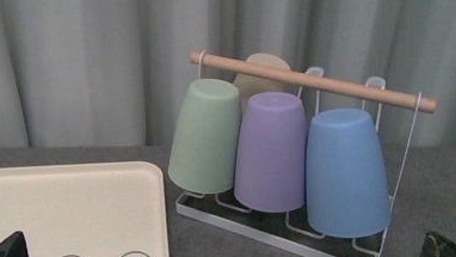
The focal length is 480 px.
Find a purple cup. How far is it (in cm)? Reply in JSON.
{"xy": [269, 182], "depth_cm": 45.8}
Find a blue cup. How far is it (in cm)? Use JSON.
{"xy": [346, 178], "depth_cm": 41.9}
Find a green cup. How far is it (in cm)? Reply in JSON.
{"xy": [203, 152], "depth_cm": 48.5}
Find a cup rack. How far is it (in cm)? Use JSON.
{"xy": [288, 232], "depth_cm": 51.4}
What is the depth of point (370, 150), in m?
0.416
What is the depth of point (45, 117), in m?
0.685
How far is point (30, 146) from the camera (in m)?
0.714
